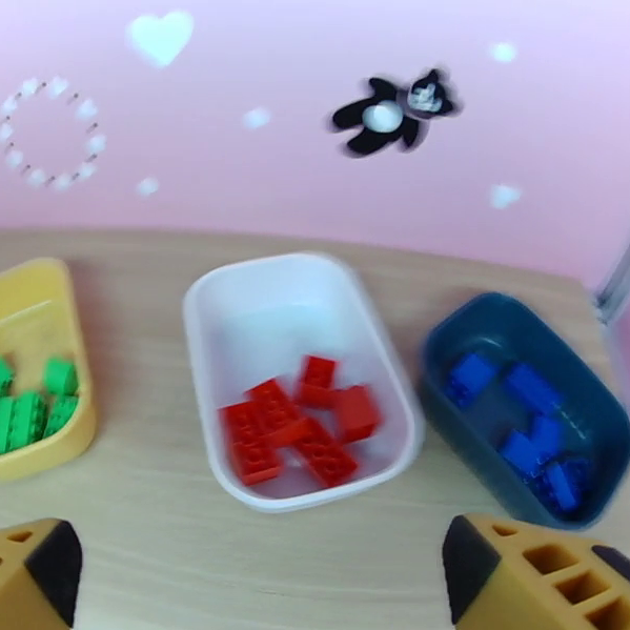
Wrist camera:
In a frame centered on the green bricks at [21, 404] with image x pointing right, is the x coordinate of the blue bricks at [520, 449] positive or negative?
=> positive
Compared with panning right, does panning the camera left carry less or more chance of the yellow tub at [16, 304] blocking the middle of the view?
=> more
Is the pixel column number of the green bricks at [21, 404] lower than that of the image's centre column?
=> yes
